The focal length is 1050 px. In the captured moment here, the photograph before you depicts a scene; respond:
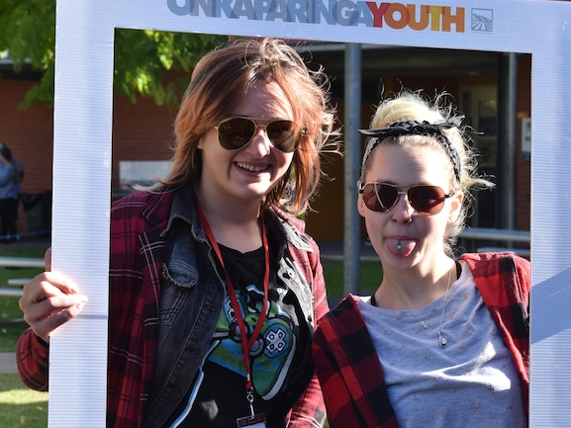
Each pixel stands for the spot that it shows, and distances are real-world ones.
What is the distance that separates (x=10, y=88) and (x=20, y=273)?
929 centimetres

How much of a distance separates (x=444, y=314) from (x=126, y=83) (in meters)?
7.44

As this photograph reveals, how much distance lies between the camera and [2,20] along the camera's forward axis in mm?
9462

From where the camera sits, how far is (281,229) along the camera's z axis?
7.68ft

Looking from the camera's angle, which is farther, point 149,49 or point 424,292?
point 149,49

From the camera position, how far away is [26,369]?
2090mm

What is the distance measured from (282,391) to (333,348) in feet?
0.56

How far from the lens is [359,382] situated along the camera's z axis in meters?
2.03

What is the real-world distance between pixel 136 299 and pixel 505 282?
28.7 inches

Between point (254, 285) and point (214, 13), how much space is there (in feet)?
2.00

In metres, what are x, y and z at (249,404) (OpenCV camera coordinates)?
(-0.07, 0.38, 2.10)

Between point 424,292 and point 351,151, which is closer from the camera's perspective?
point 424,292

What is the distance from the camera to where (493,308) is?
2.07 meters

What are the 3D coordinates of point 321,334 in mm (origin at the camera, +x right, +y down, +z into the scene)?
(72, 245, 2120)

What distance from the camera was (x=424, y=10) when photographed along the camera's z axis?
193 cm

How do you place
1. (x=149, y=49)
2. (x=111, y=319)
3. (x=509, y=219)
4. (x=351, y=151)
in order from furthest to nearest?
(x=509, y=219)
(x=149, y=49)
(x=351, y=151)
(x=111, y=319)

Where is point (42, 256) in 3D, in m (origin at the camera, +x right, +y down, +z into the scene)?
(-3.83, 0.67, 16.51)

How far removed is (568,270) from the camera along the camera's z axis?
1995mm

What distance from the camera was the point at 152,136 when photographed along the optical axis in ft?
70.5

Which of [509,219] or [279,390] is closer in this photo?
[279,390]

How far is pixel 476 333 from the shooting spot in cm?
205

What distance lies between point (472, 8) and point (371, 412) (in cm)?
79

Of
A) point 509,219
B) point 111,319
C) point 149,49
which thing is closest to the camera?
point 111,319
